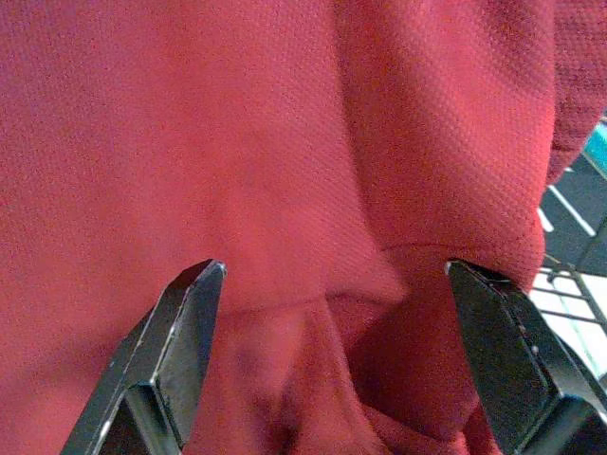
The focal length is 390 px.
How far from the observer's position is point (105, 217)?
0.113 metres

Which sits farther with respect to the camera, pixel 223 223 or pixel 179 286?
pixel 223 223

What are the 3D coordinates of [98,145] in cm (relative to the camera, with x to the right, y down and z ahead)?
(-5.6, -2.2, 10.3)

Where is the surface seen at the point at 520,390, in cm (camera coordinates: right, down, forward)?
(4.2, 3.2, 7.4)

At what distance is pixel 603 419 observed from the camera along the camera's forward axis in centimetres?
6.2

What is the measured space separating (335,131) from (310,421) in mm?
99

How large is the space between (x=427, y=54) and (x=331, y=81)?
2.3cm

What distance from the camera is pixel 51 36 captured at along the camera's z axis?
0.088 meters

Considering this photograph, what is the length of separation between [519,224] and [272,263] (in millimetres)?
71

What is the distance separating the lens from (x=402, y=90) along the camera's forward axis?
0.281ft

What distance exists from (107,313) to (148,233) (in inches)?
1.42

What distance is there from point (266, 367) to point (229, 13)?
113 millimetres

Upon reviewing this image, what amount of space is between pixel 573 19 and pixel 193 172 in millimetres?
100

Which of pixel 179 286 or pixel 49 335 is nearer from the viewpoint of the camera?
pixel 179 286

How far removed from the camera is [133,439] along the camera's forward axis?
0.065m

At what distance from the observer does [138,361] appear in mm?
69

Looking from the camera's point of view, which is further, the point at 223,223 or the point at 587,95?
the point at 223,223

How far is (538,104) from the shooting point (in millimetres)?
87

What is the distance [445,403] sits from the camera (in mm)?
114

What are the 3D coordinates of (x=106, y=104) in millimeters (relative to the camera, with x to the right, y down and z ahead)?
(-51, -31, 98)

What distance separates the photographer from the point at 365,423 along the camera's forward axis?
123mm
